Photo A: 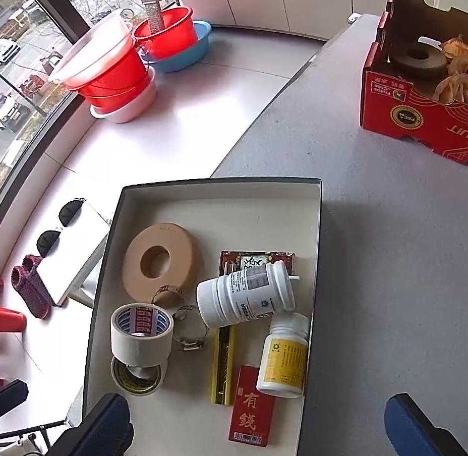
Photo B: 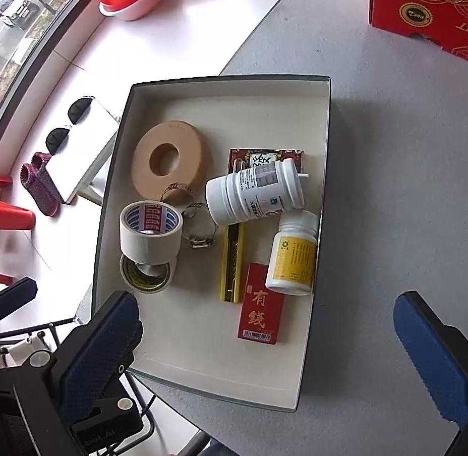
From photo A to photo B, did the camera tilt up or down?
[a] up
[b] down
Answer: b
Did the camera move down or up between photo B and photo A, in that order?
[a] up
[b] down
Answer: a
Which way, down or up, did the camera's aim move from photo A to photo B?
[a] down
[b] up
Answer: a
